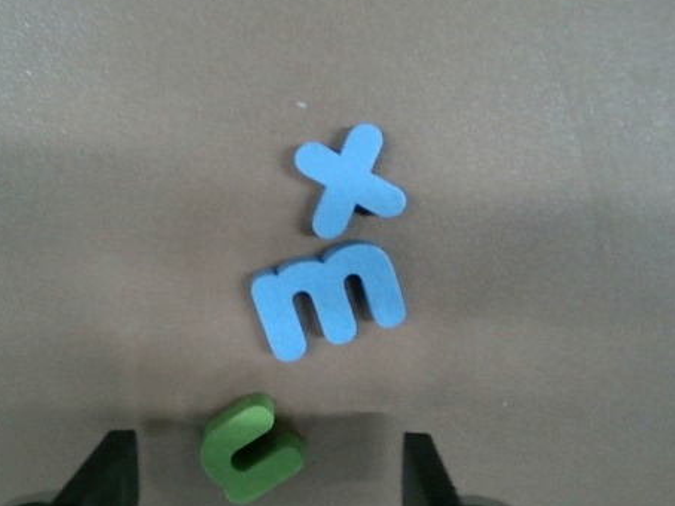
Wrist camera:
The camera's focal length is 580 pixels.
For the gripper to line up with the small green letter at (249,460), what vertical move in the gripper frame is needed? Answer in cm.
0.8 cm up
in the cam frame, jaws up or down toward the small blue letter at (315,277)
up
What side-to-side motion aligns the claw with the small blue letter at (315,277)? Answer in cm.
1.3 cm right
